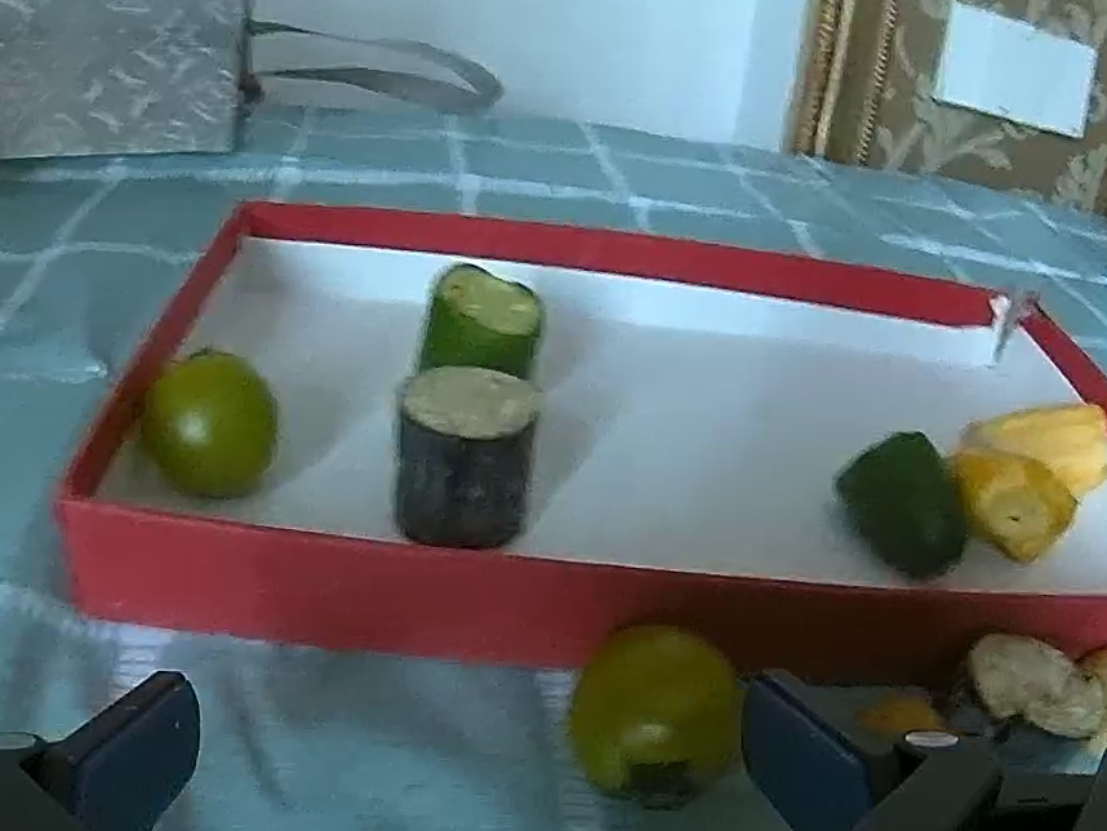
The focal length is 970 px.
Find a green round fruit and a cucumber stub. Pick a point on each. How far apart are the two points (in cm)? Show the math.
Green round fruit: at (208, 425), depth ≈ 22.6 cm
Cucumber stub: at (483, 321), depth ≈ 26.4 cm
Difference in the image plane ≈ 7.2 cm
Depth difference = 26.4 - 22.6 = 3.8 cm
Distance = √(difference in the image plane² + depth difference²) = √(7.2² + 3.8²) = 8.1 cm
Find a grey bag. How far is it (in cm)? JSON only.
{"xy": [31, 41], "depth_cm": 42.8}
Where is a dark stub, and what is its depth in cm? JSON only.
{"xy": [1025, 687], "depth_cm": 17.4}
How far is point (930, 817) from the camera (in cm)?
7.9
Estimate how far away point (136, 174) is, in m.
0.451
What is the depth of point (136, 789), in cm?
10.9
